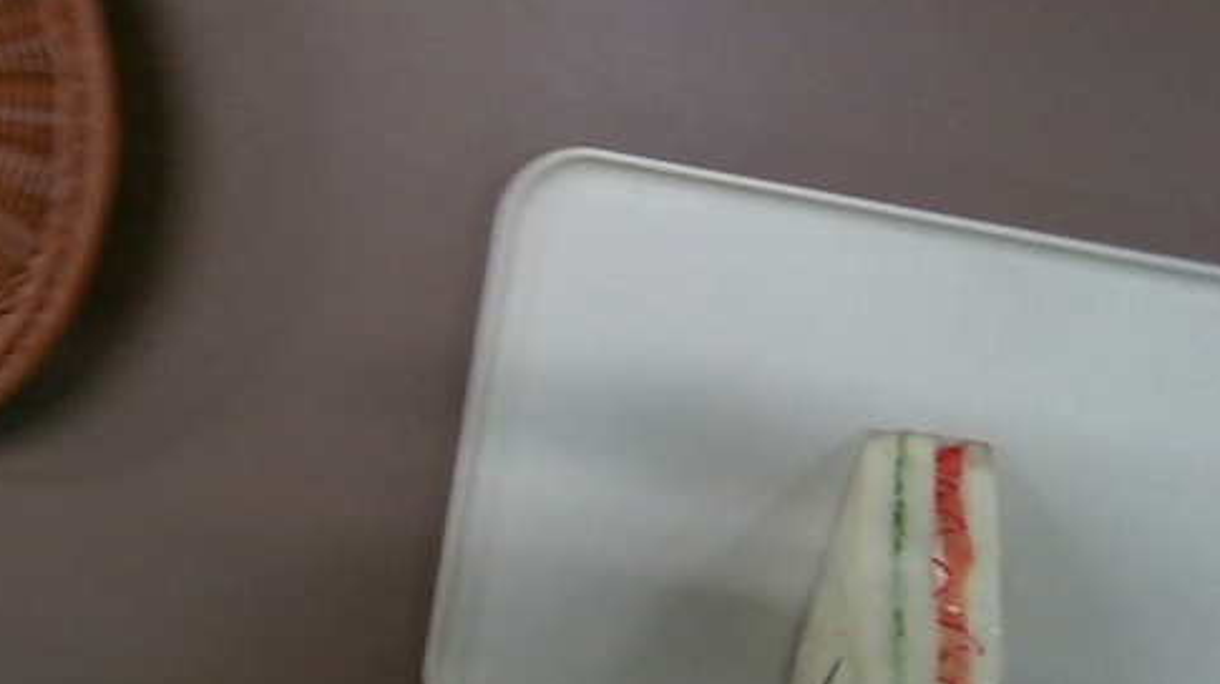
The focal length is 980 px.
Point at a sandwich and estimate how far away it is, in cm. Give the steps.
Pixel: (921, 634)
Edge pixels: (807, 612), (998, 644)
Apparent span = √((998 - 807)² + (644 - 612)²) = 194 px
Physical span ≈ 7.5 cm
Depth = focal length · physical span / apparent span = 980 · 7.5 / 194 = 37.9 cm
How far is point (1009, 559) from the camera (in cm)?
39.8
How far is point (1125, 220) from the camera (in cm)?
36.3
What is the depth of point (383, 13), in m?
0.38
